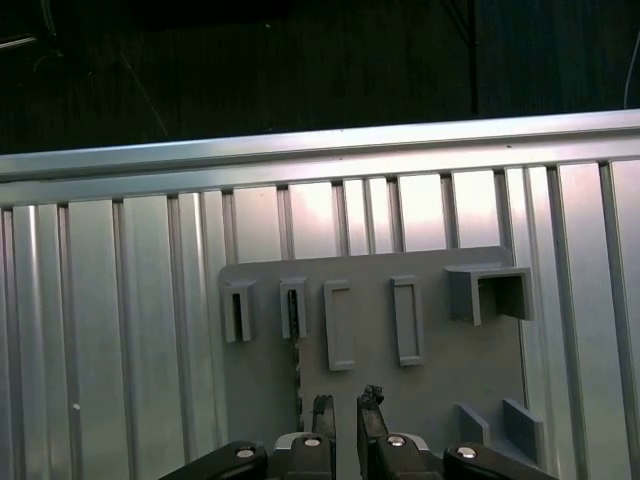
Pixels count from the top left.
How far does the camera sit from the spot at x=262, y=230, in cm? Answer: 28.4 centimeters.
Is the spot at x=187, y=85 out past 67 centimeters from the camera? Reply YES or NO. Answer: YES.
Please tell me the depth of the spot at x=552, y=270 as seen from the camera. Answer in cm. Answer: 28.7 centimeters.
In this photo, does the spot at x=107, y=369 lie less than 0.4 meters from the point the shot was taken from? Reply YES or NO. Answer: YES.
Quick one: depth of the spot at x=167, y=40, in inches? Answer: 43.9 inches.
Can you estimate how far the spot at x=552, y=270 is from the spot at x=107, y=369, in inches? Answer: 12.9 inches.
